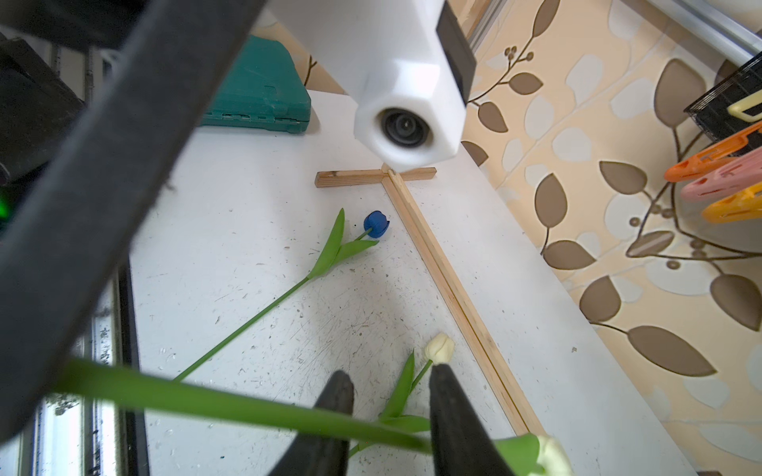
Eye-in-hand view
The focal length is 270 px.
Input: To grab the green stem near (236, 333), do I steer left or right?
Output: left
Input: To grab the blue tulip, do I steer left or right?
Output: left
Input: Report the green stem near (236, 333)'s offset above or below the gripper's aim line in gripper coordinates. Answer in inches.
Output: down 5.1
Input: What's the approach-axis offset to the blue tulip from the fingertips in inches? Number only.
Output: 12.9
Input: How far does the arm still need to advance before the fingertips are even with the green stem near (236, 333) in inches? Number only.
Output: 5.8
